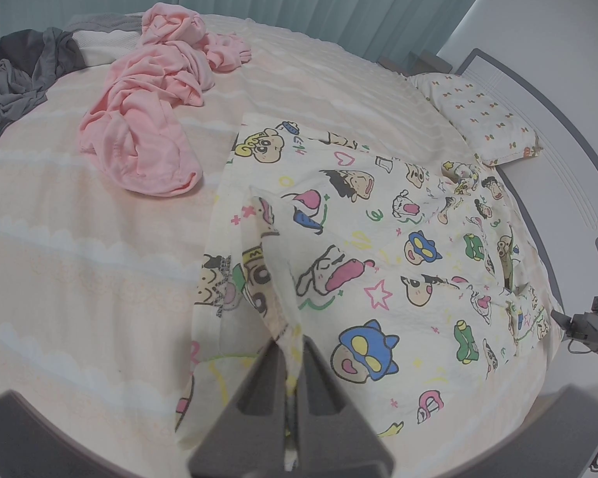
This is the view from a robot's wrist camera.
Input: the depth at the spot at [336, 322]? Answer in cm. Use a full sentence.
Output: The spot at [336, 322] lies at roughly 11.8 cm from the camera.
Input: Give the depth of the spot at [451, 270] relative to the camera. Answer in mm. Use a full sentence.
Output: Looking through the camera, the spot at [451, 270] is about 195 mm away.
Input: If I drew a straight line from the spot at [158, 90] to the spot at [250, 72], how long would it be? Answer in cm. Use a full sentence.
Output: The actual distance between the spot at [158, 90] and the spot at [250, 72] is close to 19.8 cm.
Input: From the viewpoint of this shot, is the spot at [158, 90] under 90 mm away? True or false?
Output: False
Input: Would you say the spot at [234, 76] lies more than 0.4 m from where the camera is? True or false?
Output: False
